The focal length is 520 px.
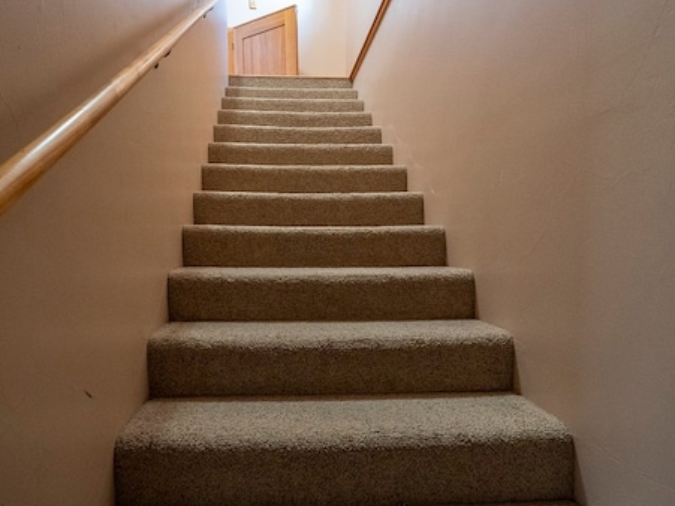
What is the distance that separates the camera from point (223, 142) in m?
2.83

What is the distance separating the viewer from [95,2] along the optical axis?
106 cm

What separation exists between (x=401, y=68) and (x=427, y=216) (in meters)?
0.97

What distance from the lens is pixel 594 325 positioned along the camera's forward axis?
40.7 inches

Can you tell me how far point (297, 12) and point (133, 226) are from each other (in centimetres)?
520

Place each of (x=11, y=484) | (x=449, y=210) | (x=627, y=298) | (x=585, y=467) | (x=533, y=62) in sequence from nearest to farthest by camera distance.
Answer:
(x=11, y=484) → (x=627, y=298) → (x=585, y=467) → (x=533, y=62) → (x=449, y=210)

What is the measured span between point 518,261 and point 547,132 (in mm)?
358

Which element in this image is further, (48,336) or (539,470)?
(539,470)

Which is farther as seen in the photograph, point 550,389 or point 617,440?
point 550,389

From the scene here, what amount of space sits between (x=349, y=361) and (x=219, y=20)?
254cm

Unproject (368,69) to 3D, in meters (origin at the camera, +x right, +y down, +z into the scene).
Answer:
(0.23, -1.31, 3.67)

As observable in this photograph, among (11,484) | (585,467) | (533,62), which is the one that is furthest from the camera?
(533,62)

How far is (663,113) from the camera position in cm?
82

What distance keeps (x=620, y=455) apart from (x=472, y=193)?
97 cm

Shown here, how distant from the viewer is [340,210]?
2203 mm

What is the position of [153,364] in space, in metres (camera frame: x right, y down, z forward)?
(-0.48, 0.29, 1.44)

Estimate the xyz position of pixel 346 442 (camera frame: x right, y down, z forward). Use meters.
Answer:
(0.02, 0.42, 1.17)

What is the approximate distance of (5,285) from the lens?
762mm

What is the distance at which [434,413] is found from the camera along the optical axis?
1.27 metres

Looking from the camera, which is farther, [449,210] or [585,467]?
[449,210]

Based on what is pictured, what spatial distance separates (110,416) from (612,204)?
1113mm

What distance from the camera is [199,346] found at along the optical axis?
1.44m

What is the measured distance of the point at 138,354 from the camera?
1349 mm
